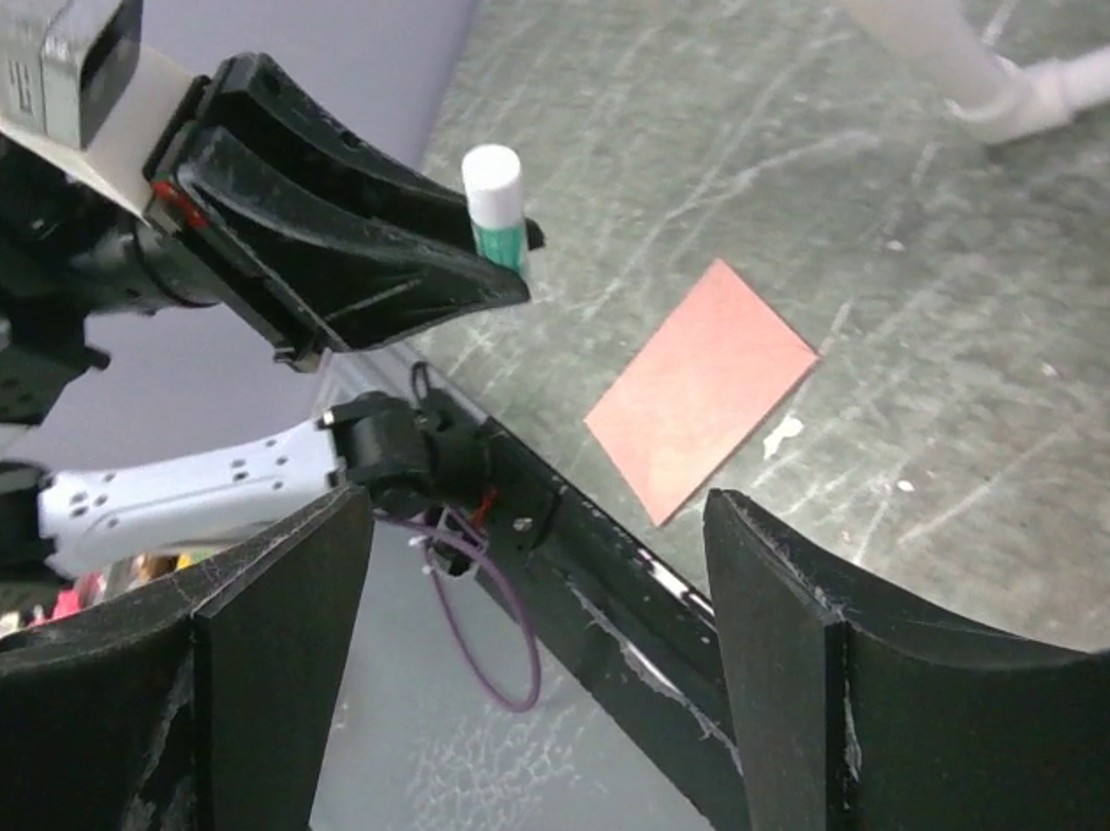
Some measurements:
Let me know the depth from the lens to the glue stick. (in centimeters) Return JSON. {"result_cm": 25.6}
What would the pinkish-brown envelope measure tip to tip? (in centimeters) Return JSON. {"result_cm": 16.2}
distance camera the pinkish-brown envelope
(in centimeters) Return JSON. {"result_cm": 52.5}
